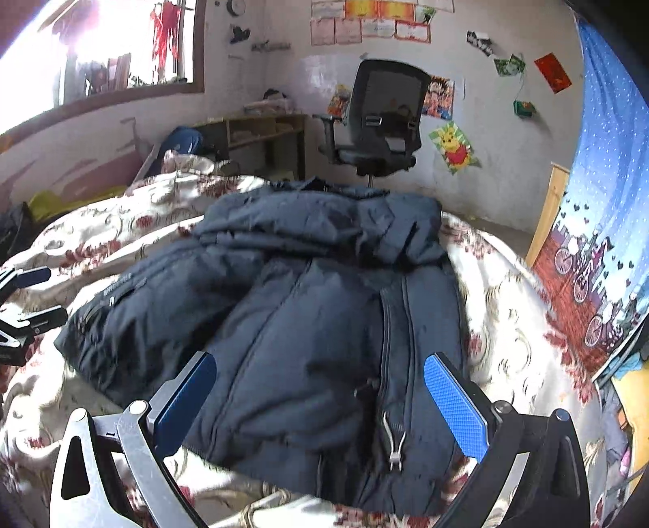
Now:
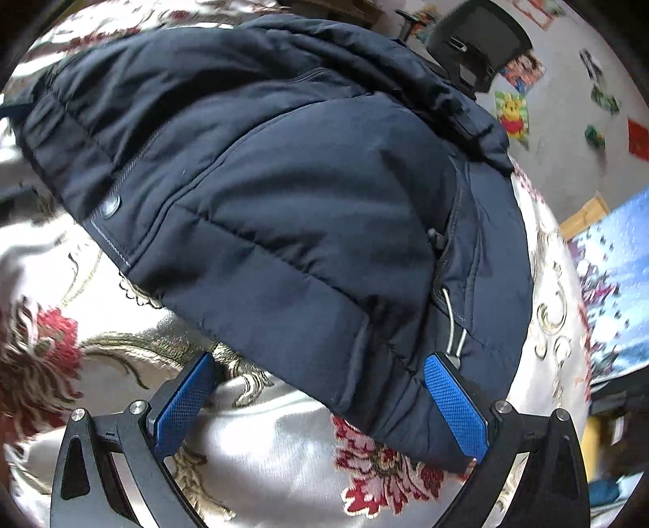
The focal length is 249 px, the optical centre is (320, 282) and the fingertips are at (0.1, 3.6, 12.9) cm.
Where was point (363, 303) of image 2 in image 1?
[317, 452]
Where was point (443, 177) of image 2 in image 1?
[367, 335]
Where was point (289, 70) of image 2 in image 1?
[245, 284]
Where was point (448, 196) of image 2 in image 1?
[376, 345]
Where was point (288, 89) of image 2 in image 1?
[249, 313]
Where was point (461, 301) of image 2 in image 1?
[400, 415]
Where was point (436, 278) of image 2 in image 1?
[378, 410]
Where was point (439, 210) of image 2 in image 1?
[370, 361]
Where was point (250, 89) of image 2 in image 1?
[226, 328]
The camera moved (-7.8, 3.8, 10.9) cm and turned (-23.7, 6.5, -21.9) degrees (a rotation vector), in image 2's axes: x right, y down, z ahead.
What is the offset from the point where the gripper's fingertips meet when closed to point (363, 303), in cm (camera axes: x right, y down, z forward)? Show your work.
In image 1: (317, 452)
Lens distortion: too large to triangulate
Depth: about 9.3 cm
Right of the camera = (x - centre x) * depth / focal length = (363 - 320) * 9.3 / 249 = 1.6 cm
Down from the camera = (y - centre y) * depth / focal length = (303 - 282) * 9.3 / 249 = 0.8 cm
From the fingertips = (right, down, depth) - fingertips = (1.6, 0.8, 9.3) - (0.1, 3.6, 12.9) = (1.5, -2.8, -3.6) cm
Between the fingers? no
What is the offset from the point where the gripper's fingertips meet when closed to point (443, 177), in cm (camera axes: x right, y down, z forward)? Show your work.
In image 1: (367, 335)
Lens distortion: too large to triangulate
Depth: about 15.9 cm
Right of the camera: about 9.3 cm
Down from the camera: about -7.9 cm
From the fingertips = (right, down, depth) - fingertips = (9.3, -7.9, 15.9) - (0.1, 3.6, 12.9) = (9.2, -11.5, 3.0) cm
Between the fingers? no
